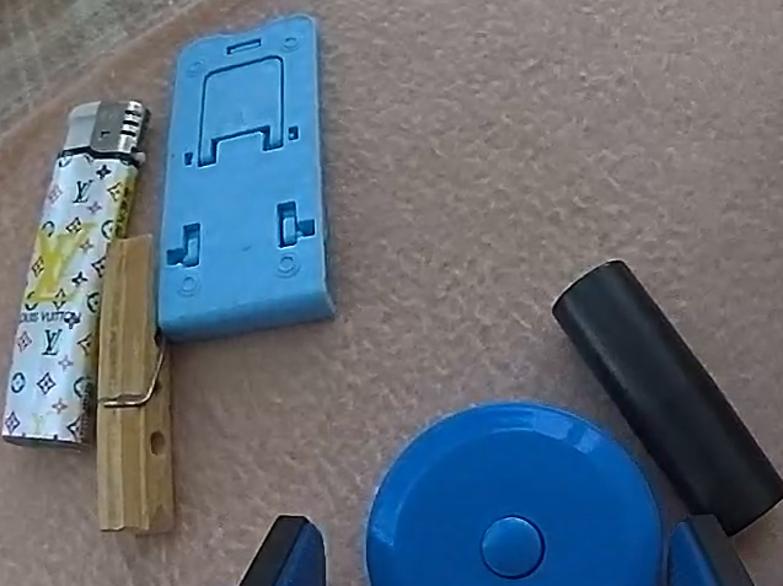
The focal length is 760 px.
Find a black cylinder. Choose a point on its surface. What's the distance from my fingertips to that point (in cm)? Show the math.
Where the fingertips would meet: at (495, 534), depth ≈ 13.1 cm
Black cylinder: at (666, 397), depth ≈ 12.5 cm
Ahead = object depth - fingertip depth = 12.5 - 13.1 = -0.6 cm
Right of the fingertips ≈ 2.9 cm
Down from the fingertips ≈ -2.5 cm
Straight-line distance = √(ahead² + right² + down²) = √((-0.6)² + 2.9² + (-2.5)²) = 3.9 cm
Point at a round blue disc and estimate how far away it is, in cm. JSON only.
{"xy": [514, 550], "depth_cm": 11.9}
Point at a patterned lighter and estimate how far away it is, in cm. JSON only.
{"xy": [71, 272], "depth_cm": 14.4}
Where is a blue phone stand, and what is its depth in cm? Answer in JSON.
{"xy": [246, 189], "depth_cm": 15.0}
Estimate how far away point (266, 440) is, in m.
0.141
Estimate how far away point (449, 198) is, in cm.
15.3
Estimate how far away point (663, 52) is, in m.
0.161
